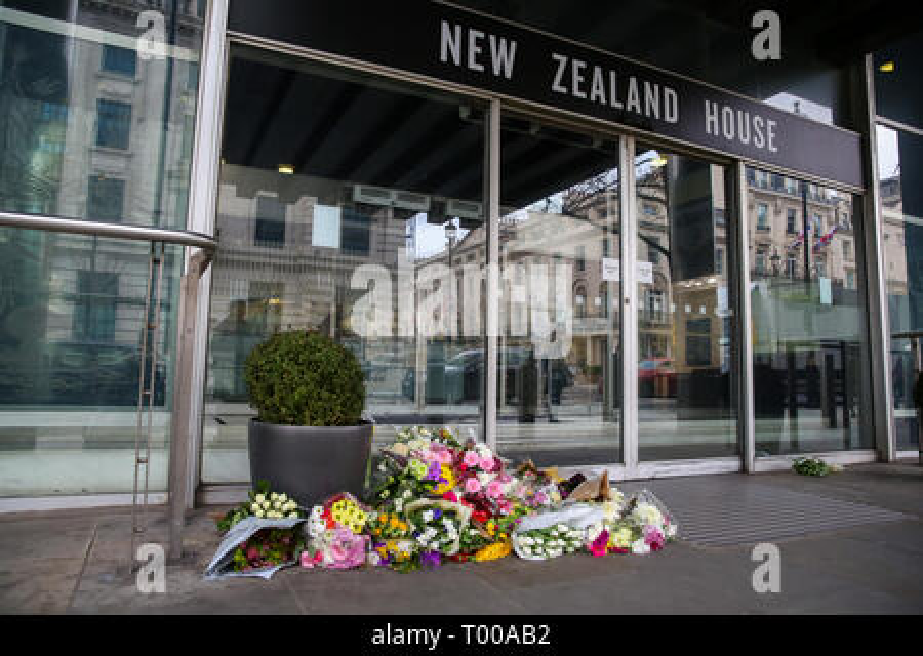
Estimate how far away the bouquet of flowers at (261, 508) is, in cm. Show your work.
Edge pixels: (217, 525), (303, 508)
Actual size ≈ 31.9 cm
Apparent size = √((303 − 217)² + (525 − 508)²) = 88 px
Focal length ≈ 570 px
Distance = focal length × actual size / apparent size = 570 × 31.9 / 88 = 206.6 cm
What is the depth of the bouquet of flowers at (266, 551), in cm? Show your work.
Edge pixels: (234, 552), (299, 549)
Actual size ≈ 22.1 cm
Apparent size = √((299 − 234)² + (552 − 549)²) = 65 px
Distance = focal length × actual size / apparent size = 570 × 22.1 / 65 = 193.8 cm
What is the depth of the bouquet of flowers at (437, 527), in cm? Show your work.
Edge pixels: (404, 516), (471, 516)
Actual size ≈ 23.8 cm
Apparent size = 471 − 404 = 67 px
Distance = focal length × actual size / apparent size = 570 × 23.8 / 67 = 202.5 cm
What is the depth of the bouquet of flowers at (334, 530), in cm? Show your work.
Edge pixels: (342, 493), (342, 568)
Actual size ≈ 26.1 cm
Apparent size = 568 − 493 = 75 px
Distance = focal length × actual size / apparent size = 570 × 26.1 / 75 = 198.4 cm
